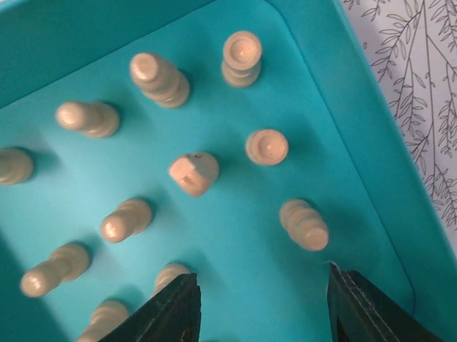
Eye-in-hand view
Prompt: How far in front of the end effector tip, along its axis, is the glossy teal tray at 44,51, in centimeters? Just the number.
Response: 4

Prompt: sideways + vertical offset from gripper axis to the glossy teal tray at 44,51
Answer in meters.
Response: left 0.08; up 0.07

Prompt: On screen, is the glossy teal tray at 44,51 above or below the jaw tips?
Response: above

